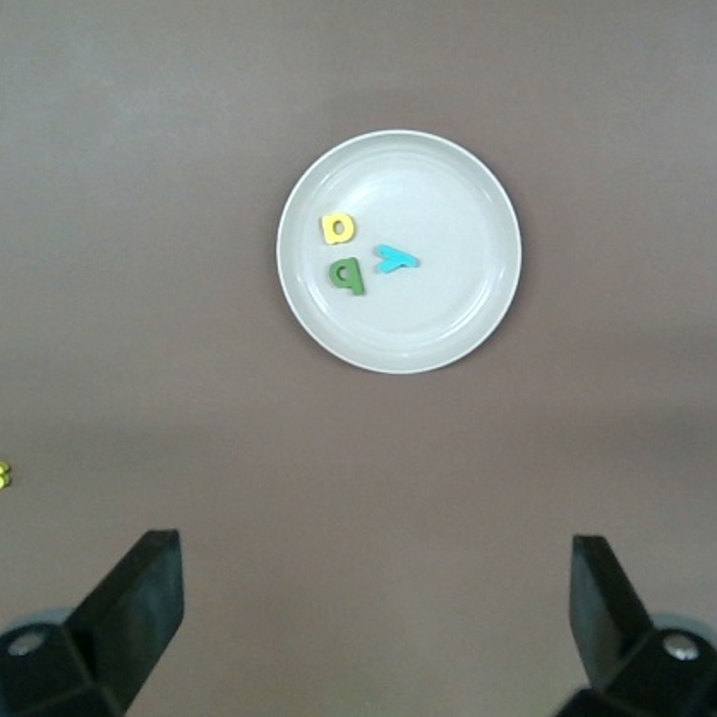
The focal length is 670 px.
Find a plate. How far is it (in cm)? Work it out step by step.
Pixel: (397, 235)
Endpoints: (277, 252), (520, 252)
Apparent size = 520 - 277 = 243 px
Real size ~ 19.8 cm
Depth = focal length * real size / apparent size = 670 * 19.8 / 243 = 54.6 cm
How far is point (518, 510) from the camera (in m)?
0.60
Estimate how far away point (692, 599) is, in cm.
61.3
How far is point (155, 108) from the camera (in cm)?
54.7
